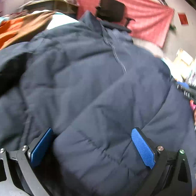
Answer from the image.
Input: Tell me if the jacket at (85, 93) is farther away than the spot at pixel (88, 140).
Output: yep
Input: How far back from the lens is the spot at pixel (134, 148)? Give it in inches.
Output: 3.9 in
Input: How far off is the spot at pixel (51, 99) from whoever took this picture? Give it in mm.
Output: 119 mm
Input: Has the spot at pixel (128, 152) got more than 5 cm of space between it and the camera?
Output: yep
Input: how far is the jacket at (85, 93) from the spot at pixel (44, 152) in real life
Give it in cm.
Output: 9.7 cm
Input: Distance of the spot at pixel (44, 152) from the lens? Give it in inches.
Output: 2.9 in
